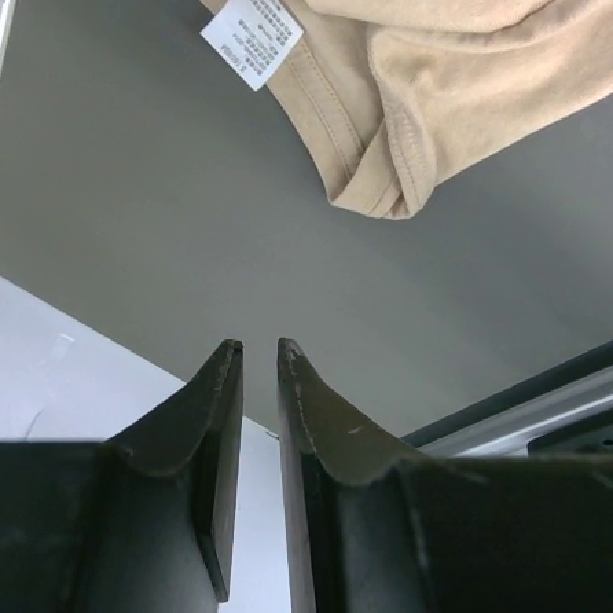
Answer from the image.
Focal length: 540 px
The tan cloth at x=435, y=57 is the destination. Which way should the small white tag be pushed: left or right?

right

Does moving the gripper forward 6 centimetres result in the fingertips passing the small white tag? (yes/no)

no

Does the gripper undershoot the tan cloth at x=435, y=57 with its fingertips when it advances 20 centimetres in its pointing direction? (yes/no)

no

